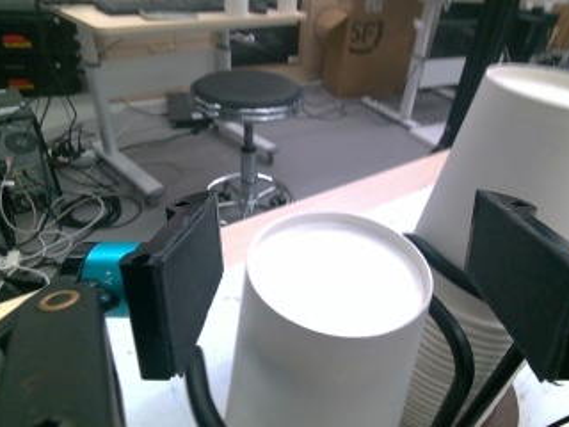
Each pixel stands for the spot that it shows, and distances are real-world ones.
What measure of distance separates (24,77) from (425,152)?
7.378 feet

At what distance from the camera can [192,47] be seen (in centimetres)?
173.9

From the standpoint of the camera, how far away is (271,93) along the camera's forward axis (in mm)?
1083

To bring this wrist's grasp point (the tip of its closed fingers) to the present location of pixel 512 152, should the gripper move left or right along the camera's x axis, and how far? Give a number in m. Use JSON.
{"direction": "right", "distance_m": 0.060}

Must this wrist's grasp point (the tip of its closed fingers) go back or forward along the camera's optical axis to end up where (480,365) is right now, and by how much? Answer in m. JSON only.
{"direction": "forward", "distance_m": 0.053}

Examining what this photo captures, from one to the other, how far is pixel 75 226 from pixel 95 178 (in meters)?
0.318

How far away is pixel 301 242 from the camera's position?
0.420 ft

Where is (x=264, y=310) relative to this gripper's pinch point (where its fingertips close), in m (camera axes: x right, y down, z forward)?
(-0.023, 0.019, -0.008)

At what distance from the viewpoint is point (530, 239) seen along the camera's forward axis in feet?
0.255

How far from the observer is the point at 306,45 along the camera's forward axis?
271.1cm

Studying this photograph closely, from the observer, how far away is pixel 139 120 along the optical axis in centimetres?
212.9

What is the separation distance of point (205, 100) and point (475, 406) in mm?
990

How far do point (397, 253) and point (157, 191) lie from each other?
4.762 ft

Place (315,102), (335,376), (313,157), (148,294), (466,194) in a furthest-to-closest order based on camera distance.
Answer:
(315,102) → (313,157) → (466,194) → (335,376) → (148,294)

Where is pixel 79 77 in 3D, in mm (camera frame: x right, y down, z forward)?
(-1195, -796, 2330)

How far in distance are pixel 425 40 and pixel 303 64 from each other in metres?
0.990

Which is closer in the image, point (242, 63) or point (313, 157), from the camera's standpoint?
point (313, 157)

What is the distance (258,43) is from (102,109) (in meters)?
1.475

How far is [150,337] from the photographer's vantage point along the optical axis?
0.245ft

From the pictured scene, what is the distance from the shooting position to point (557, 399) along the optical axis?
245 mm

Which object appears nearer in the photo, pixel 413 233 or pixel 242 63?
pixel 413 233

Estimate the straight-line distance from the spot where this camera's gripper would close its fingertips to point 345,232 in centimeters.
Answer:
2.1

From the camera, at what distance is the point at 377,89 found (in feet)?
8.811

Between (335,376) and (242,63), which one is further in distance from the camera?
(242,63)

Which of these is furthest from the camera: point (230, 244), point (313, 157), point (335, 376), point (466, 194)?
point (313, 157)

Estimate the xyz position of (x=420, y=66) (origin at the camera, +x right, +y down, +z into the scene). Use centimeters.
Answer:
(76.3, -82.2, 210.4)

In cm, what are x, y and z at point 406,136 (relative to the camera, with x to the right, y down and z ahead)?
(71.1, -45.1, 220.1)
